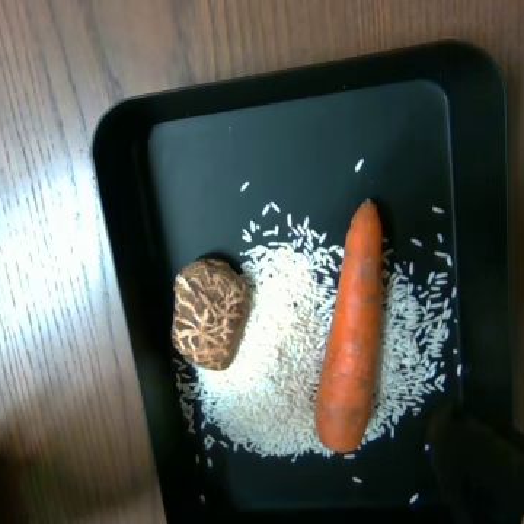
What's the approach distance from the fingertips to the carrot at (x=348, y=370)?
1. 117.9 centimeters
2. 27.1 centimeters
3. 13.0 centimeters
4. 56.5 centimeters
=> 3.
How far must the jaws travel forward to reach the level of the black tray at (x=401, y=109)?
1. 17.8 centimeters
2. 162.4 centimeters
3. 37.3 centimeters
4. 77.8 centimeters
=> 1.
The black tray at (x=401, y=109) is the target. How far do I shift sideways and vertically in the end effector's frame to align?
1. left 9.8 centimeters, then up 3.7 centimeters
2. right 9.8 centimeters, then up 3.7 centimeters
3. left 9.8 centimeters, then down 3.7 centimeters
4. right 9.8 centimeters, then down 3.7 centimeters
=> 2.
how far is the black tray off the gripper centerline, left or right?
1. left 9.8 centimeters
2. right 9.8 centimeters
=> 2.
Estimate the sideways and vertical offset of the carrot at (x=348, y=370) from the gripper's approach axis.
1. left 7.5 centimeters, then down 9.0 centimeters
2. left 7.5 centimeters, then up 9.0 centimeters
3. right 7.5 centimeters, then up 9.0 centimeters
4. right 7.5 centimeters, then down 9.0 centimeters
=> 4.
